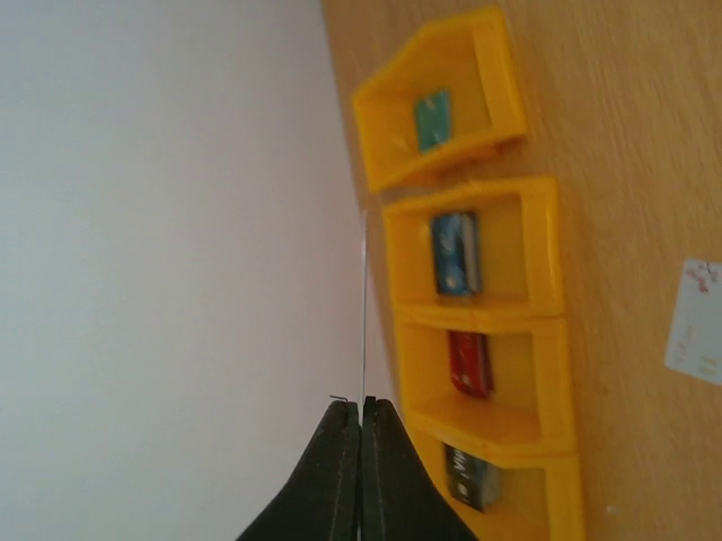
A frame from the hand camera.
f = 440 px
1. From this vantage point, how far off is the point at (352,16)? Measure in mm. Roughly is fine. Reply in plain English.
Looks like 628 millimetres.
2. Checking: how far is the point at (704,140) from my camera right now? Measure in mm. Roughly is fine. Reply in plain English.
The camera is 302 millimetres from the point at (704,140).
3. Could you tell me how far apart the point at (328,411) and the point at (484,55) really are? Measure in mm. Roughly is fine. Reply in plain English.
Roughly 400 millimetres in a straight line.
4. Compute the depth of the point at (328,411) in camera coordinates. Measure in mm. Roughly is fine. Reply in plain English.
It's about 85 millimetres away.
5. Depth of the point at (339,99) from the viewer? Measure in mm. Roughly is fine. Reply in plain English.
About 688 millimetres from the camera.
